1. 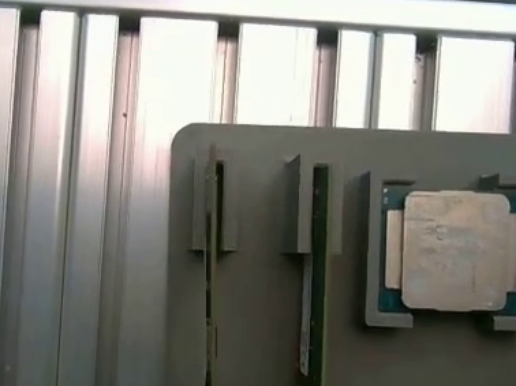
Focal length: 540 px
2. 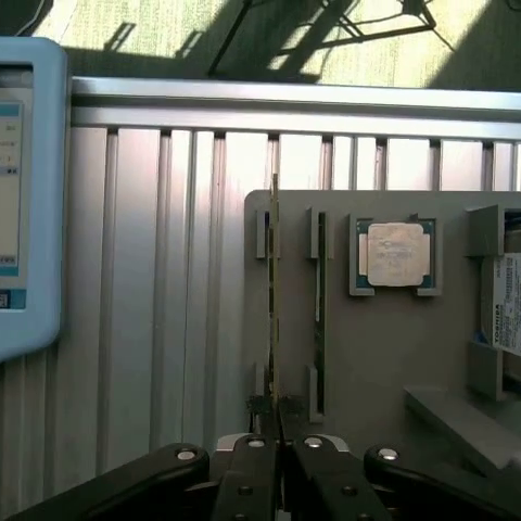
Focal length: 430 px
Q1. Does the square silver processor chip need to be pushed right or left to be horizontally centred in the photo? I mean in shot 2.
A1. left

